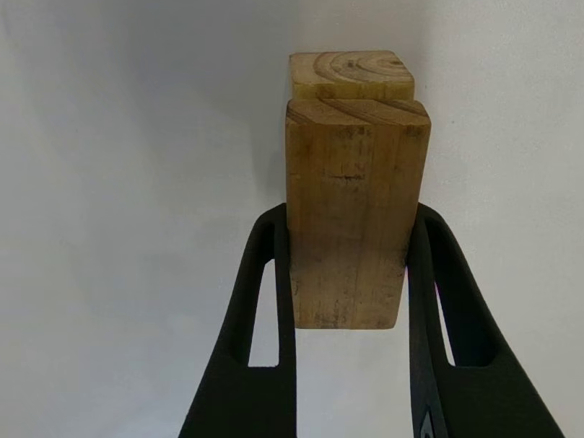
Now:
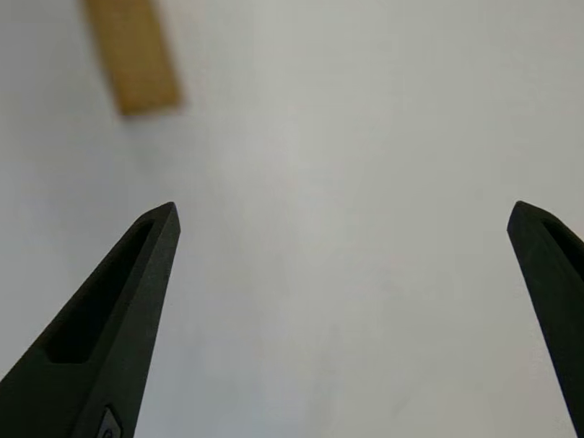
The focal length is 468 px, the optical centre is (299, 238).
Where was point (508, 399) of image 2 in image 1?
out of view
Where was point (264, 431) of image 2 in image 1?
out of view
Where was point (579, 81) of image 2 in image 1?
out of view
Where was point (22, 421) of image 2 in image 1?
on the gripper
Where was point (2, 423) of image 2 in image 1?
on the gripper
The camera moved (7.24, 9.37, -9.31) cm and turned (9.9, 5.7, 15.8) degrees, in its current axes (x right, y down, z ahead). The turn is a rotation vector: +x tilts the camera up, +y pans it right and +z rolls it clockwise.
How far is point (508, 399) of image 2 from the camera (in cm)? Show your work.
Same point in image 1: out of view, so can't triangulate
Depth by eye ≈ 49.7 cm
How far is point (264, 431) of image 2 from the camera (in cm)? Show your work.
Same point in image 1: out of view, so can't triangulate
Depth by eye ≈ 41.3 cm
